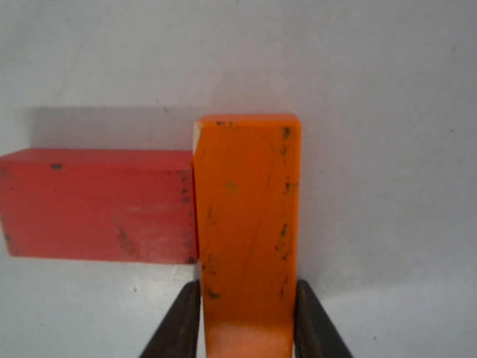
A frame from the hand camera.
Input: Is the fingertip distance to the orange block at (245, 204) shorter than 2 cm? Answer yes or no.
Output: No.
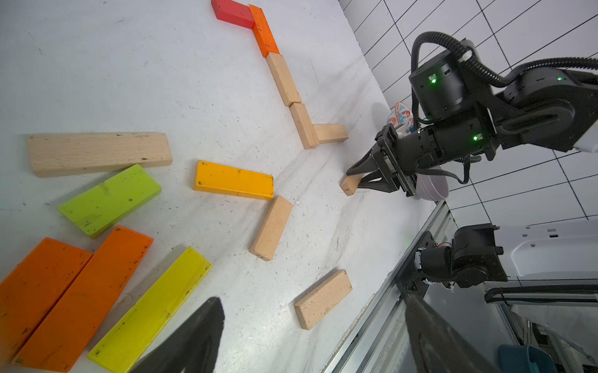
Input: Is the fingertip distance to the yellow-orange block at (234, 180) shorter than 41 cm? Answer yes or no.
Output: Yes.
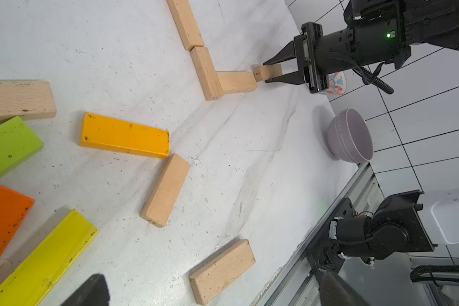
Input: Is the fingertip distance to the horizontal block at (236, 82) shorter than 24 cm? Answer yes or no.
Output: No.
